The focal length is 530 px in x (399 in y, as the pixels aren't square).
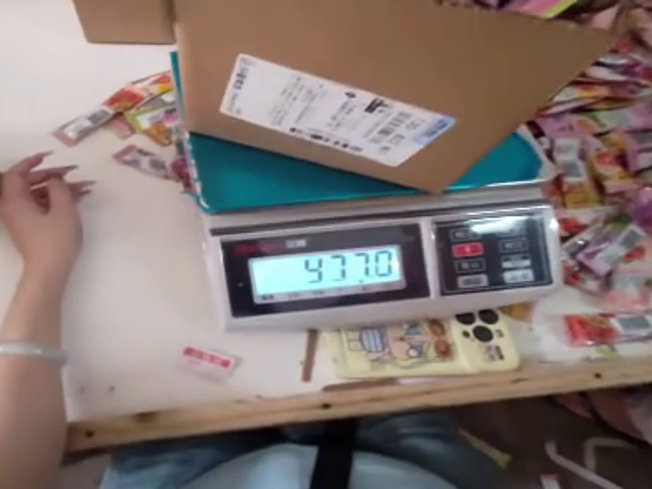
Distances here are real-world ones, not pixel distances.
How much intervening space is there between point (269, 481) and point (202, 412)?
70 millimetres

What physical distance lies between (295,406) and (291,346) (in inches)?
2.60

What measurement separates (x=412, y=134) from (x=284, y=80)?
0.088m

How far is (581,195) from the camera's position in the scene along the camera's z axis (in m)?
0.555

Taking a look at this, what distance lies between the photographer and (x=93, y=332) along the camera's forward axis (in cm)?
42.4

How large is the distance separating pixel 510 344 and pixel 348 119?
28.6 cm

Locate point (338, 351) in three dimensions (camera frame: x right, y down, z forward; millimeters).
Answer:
(6, 110, 441)

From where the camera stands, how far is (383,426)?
0.467 metres

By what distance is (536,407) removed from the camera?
1277 millimetres

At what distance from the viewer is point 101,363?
1.345ft

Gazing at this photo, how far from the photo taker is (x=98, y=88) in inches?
22.64

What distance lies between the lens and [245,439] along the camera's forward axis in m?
0.480

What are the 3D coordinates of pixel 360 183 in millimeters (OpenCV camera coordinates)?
(24, -64, 423)

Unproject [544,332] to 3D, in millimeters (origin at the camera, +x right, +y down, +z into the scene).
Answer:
(175, 94, 507)

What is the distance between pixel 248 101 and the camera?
0.321 metres

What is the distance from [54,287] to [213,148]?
19.2cm

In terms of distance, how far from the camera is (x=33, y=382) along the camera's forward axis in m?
0.339
